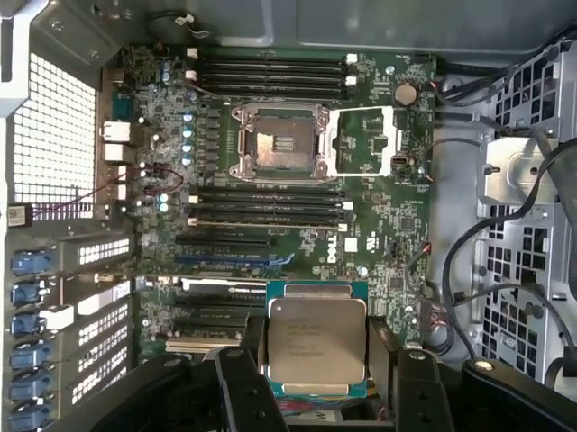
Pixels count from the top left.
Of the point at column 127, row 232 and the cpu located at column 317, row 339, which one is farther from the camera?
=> The point at column 127, row 232.
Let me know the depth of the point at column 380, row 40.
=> 32.2 centimeters.
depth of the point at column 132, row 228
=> 34.7 centimeters.
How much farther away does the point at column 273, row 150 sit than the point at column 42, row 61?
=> 10.0 centimeters.
